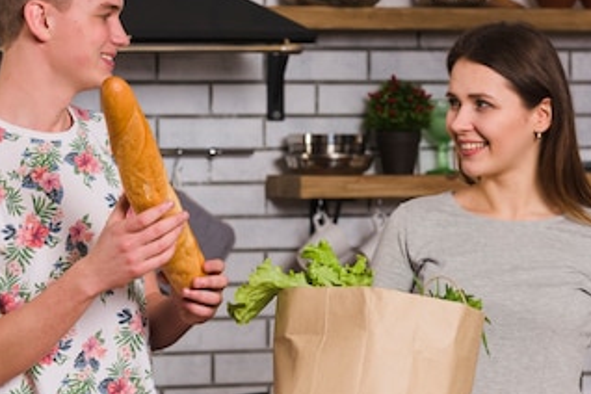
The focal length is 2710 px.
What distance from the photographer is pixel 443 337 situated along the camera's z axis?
394 cm

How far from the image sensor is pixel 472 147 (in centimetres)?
505

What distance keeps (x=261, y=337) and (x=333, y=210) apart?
1.35 feet

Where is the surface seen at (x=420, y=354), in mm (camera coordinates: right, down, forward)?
(182, 227, 3927)

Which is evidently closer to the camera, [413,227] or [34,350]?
[34,350]

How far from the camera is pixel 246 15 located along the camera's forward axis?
692 cm

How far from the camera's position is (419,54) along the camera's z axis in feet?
25.6

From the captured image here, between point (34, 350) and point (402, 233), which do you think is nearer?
point (34, 350)

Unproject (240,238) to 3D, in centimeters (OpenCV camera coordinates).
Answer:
(-15, 12, 758)

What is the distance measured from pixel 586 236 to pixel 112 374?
3.62 feet

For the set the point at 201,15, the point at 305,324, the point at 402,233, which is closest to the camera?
the point at 305,324

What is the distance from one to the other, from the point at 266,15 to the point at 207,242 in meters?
0.66

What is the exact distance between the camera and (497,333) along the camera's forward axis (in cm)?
493

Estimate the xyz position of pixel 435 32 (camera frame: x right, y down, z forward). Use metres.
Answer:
(0.40, -0.47, 7.83)

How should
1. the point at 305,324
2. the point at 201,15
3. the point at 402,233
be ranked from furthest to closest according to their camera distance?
the point at 201,15 → the point at 402,233 → the point at 305,324

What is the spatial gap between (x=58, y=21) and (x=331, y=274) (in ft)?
2.21

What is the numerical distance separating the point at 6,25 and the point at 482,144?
3.44ft

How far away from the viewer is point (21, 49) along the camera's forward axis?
4.37 metres

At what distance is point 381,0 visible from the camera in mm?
7772

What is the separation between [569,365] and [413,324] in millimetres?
1104

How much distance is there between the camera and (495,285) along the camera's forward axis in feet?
16.2

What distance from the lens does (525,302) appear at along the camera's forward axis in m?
4.94

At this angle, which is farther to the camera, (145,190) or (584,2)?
(584,2)
